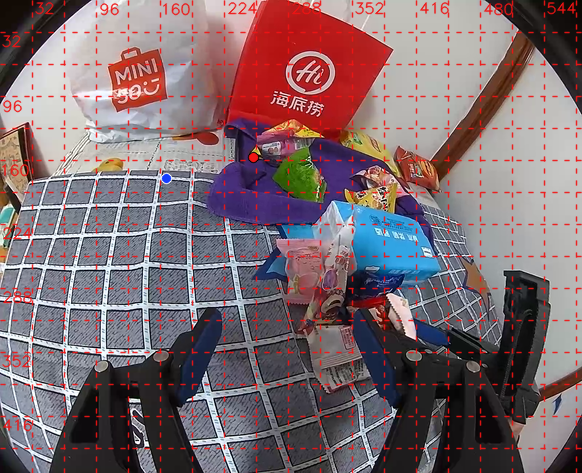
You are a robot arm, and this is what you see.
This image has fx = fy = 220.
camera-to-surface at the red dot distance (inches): 12
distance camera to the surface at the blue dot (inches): 9
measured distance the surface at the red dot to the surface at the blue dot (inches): 5
